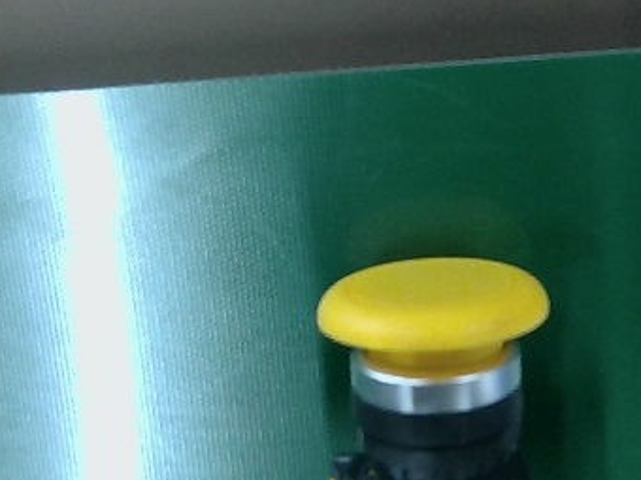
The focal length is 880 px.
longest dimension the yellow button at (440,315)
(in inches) 1.6
